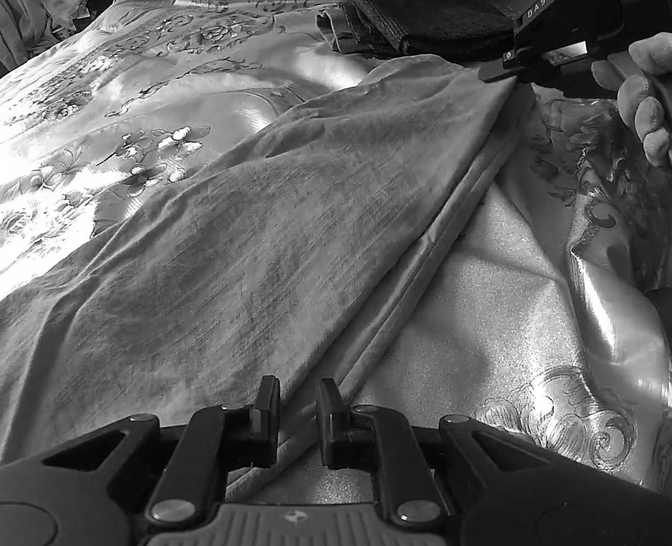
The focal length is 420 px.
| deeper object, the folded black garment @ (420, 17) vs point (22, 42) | Point (22, 42). |
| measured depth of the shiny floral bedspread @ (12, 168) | 37.3cm. |
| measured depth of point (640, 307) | 16.0cm. |
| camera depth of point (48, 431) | 15.4cm. |
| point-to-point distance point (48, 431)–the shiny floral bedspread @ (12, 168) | 38.3cm. |
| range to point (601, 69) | 21.5cm. |
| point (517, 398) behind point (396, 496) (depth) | 9.4cm. |
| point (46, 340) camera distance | 17.9cm. |
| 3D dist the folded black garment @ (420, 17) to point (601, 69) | 26.4cm. |
